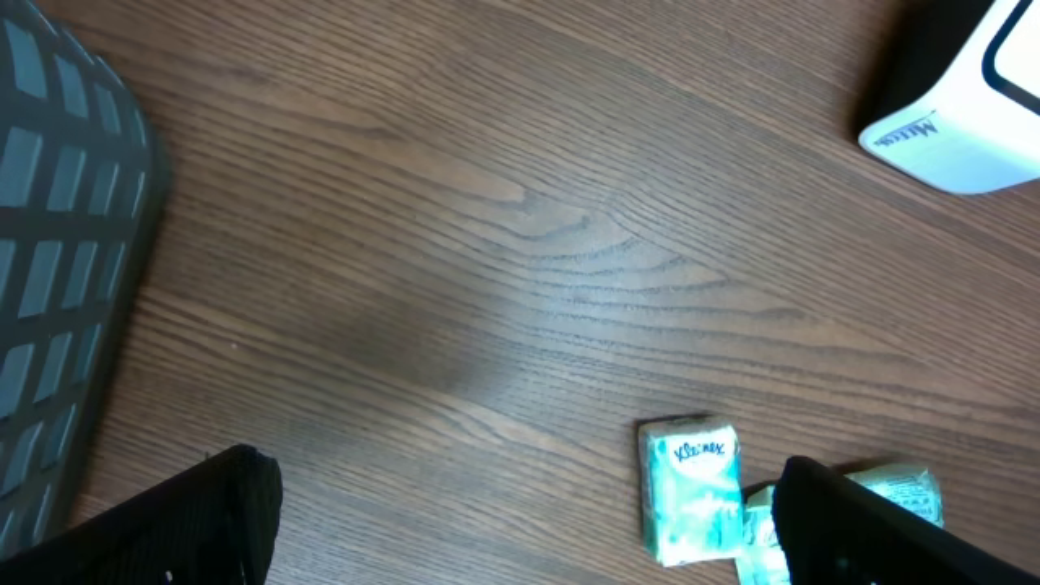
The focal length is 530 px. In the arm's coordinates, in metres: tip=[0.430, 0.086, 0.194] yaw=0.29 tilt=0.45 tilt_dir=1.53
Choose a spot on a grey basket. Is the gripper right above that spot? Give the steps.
Grey basket: pixel (85, 169)
Going straight down, the gripper lands at: (465, 343)
Error right in the picture ≈ -0.138 m
Error up in the picture ≈ 0.073 m
Picture right, in the arm's axes = (cos(yaw), sin(yaw)) = (cos(0.29), sin(0.29)) = (0.958, 0.286)
Picture up, in the arm's axes = (-sin(yaw), cos(yaw)) = (-0.286, 0.958)
Move = error right × picture right + error up × picture up = -0.138 × (0.958, 0.286) + 0.073 × (-0.286, 0.958) = (-0.153, 0.030) m
New position = tip + move = (0.430, 0.086) + (-0.153, 0.030) = (0.277, 0.116) m
Length of the move = √((-0.153)² + 0.030²) = 0.156 m
Lined up (within 0.02 m)? 0.156 ≥ 0.02, so no
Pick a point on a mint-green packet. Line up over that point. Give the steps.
Mint-green packet: pixel (688, 446)
Going straight down, the gripper lands at: (465, 343)
Error right in the picture ≈ 0.118 m
Error up in the picture ≈ -0.054 m
Picture right, in the arm's axes = (cos(yaw), sin(yaw)) = (cos(0.29), sin(0.29)) = (0.958, 0.286)
Picture up, in the arm's axes = (-sin(yaw), cos(yaw)) = (-0.286, 0.958)
Move = error right × picture right + error up × picture up = 0.118 × (0.958, 0.286) + (-0.054) × (-0.286, 0.958) = (0.128, -0.018) m
New position = tip + move = (0.430, 0.086) + (0.128, -0.018) = (0.558, 0.068) m
Length of the move = √(0.128² + (-0.018)²) = 0.129 m
Lined up to begin with (within 0.02 m)? 0.129 ≥ 0.02, so no
